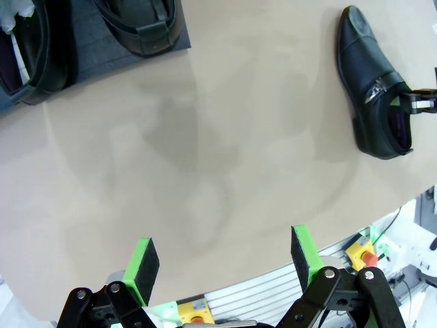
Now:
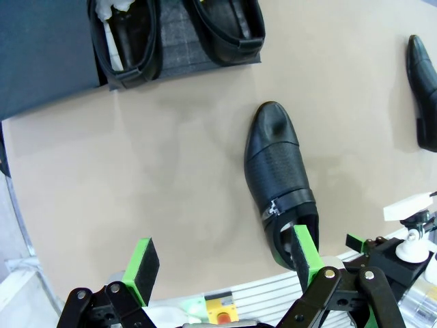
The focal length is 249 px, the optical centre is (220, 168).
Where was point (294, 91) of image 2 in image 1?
[241, 75]
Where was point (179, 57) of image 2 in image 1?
[96, 56]
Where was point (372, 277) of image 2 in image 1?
on the gripper
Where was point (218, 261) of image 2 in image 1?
[176, 271]
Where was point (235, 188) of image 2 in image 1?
[182, 194]
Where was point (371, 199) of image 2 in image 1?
[345, 190]
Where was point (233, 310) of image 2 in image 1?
[206, 314]
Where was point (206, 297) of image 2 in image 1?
[178, 301]
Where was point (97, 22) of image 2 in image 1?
[3, 35]
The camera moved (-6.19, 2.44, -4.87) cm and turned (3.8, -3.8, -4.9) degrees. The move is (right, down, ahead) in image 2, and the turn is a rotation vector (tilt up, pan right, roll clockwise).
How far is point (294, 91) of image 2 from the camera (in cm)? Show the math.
Same point in image 1: (241, 75)
Lens distortion: too large to triangulate
Depth ≈ 39.8 cm
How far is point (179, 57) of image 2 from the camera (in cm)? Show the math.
Same point in image 1: (96, 56)
Lens distortion: too large to triangulate
Depth ≈ 30.7 cm
